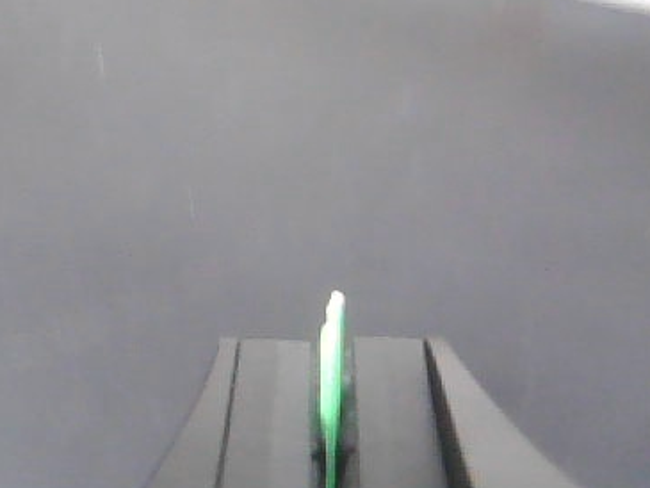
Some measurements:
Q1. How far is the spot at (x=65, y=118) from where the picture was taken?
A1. About 36.5 cm

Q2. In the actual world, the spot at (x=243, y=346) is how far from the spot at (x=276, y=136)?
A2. About 23.6 cm

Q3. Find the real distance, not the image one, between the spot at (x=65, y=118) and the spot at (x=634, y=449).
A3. About 25.0 cm

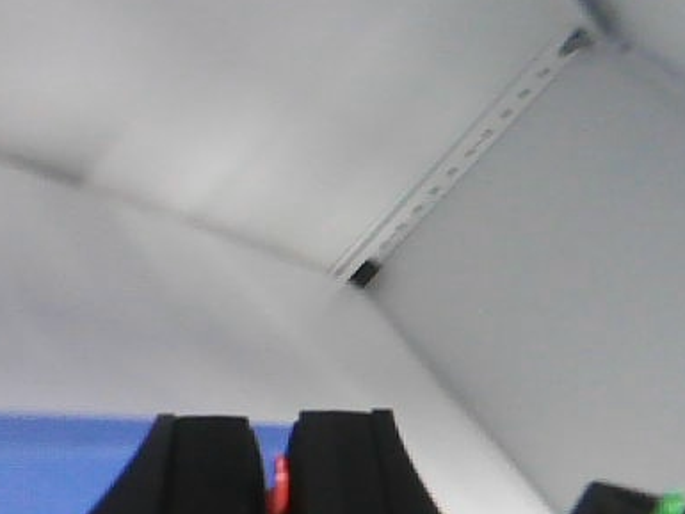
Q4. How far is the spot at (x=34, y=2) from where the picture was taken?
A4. About 39.1 cm

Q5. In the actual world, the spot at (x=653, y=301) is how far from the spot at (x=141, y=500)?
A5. About 69.6 cm

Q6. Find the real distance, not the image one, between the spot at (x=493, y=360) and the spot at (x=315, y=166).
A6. About 24.0 cm

